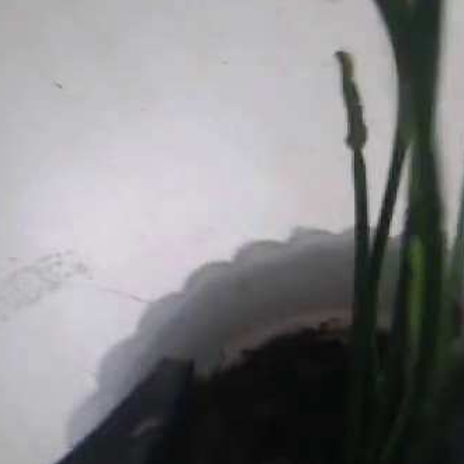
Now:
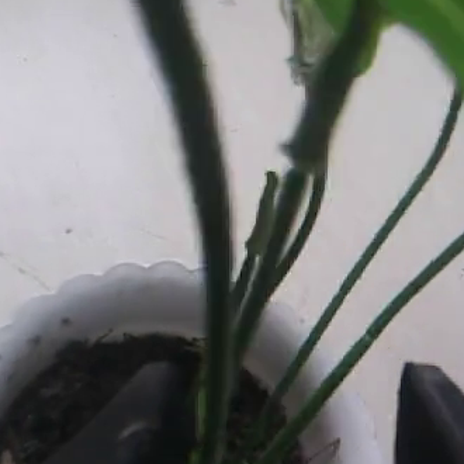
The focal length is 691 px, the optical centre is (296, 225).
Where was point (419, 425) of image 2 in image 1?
on the gripper
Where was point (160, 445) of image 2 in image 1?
on the gripper
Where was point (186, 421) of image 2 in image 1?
on the gripper
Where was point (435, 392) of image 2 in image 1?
on the gripper
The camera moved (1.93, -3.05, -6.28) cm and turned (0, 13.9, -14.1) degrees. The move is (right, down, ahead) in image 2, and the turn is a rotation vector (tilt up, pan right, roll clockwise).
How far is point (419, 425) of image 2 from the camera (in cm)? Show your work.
Match in image 1: it moves with the camera, so can't triangulate
Estimated depth ≈ 9.9 cm
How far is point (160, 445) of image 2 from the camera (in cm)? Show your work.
Match in image 1: it moves with the camera, so can't triangulate
Estimated depth ≈ 9.5 cm
